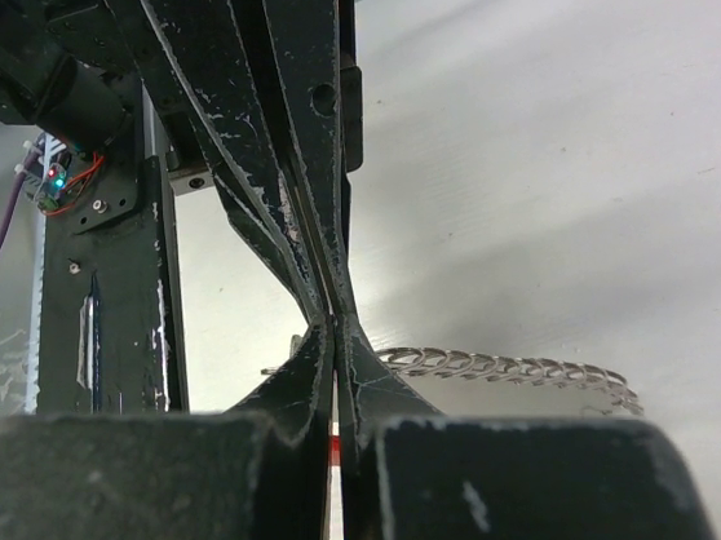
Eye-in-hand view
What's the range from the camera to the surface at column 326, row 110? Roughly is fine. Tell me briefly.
Roughly 15 centimeters from the viewpoint.
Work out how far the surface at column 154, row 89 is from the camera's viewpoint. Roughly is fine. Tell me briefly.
Roughly 15 centimeters from the viewpoint.
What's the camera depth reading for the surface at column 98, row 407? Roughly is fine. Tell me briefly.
The camera is 34 centimeters from the surface at column 98, row 407.
